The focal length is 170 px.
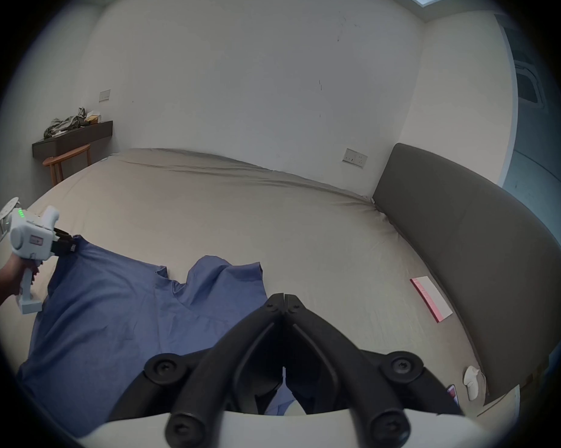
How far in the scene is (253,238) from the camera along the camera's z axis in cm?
50.1

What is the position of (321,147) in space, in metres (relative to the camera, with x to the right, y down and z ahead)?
(0.276, -0.515, 1.058)

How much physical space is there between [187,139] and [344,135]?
3.520ft

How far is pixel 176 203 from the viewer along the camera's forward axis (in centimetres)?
53.4

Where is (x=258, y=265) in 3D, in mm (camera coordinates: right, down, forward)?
(-47, 89, 362)

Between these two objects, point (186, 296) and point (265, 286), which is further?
point (265, 286)

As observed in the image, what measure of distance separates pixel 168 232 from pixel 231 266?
0.230 meters

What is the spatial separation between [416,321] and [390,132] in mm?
1211

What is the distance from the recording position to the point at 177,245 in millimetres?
389

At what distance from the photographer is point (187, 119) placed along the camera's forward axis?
36.05 inches

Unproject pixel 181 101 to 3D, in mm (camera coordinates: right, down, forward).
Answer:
(-666, -826, 840)

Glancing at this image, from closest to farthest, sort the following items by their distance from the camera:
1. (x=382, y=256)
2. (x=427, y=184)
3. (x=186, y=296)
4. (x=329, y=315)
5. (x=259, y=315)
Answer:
(x=259, y=315) → (x=186, y=296) → (x=329, y=315) → (x=382, y=256) → (x=427, y=184)

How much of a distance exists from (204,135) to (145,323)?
3.700 ft

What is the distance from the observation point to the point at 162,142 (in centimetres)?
98.2

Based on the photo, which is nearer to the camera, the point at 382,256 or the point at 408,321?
the point at 408,321

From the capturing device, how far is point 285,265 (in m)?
0.442

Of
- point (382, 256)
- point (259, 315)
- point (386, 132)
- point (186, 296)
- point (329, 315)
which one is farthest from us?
point (386, 132)

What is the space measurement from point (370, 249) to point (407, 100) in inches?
46.70

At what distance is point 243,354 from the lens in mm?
56

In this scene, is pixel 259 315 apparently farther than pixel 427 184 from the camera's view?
No

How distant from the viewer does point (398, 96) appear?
2.673 ft

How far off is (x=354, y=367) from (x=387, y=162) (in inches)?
53.90

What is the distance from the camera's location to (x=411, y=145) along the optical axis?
0.834 m
